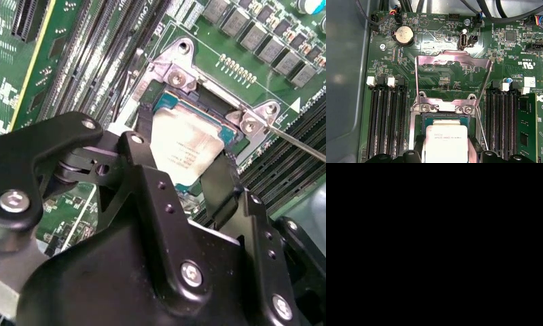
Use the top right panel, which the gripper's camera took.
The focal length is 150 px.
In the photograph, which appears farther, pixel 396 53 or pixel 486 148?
pixel 396 53

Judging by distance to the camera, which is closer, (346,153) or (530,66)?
(346,153)

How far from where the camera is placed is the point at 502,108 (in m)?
0.16

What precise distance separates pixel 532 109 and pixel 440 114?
0.287 ft

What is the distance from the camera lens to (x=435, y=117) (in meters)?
0.16

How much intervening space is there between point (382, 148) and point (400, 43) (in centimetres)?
11.4

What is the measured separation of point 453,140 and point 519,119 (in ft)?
0.24

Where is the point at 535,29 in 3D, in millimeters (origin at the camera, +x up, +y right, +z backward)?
(62, 121, -175)

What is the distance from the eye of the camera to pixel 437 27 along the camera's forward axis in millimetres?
174

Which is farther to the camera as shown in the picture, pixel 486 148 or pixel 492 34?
pixel 492 34

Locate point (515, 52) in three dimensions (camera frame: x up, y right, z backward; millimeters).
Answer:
(33, 94, -172)

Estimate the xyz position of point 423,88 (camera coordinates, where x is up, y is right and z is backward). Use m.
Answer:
(-0.008, -0.012, -0.167)

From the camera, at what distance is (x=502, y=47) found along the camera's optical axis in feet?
0.57

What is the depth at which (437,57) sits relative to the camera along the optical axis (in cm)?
11.6

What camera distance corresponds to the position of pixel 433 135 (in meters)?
0.15

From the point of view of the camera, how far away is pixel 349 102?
0.470 ft

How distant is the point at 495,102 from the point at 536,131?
45 mm

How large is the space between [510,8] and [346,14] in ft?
0.62

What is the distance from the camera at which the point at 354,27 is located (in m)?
0.14

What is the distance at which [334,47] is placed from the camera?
0.12 metres

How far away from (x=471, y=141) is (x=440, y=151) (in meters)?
0.03
